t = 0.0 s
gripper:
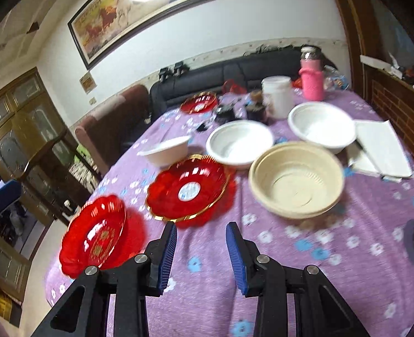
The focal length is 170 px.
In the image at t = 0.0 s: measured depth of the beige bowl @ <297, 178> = 10.5 inches.
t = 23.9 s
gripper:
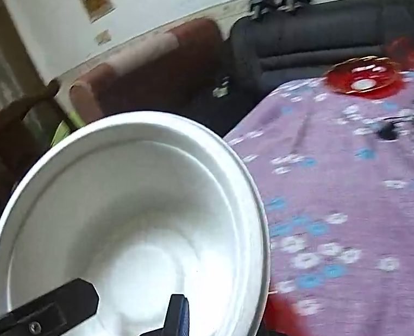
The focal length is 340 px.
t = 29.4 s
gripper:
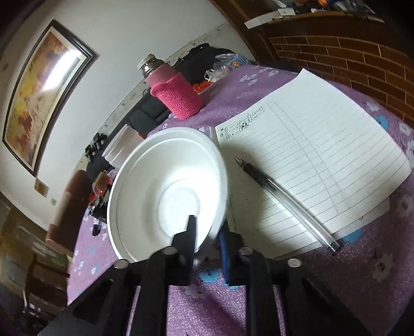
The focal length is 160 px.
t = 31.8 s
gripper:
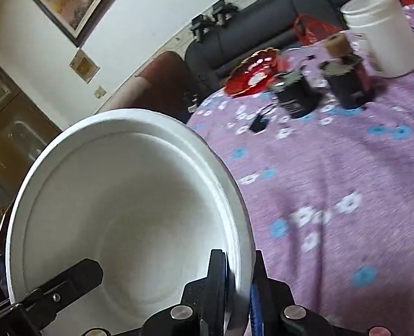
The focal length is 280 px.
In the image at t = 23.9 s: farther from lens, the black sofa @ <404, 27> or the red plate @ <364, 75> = The black sofa.
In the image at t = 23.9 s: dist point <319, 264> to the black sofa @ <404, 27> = 52.6 inches.
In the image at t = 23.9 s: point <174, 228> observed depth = 5.9 inches.
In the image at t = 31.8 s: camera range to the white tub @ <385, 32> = 10.3 inches.
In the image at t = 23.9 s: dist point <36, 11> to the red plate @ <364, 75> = 120.2 inches.
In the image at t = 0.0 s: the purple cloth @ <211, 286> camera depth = 7.0 inches.
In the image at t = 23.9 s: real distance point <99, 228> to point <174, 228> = 1.6 inches.
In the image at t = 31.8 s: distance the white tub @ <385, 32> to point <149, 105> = 59.6 inches.
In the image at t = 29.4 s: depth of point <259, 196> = 5.3 inches.
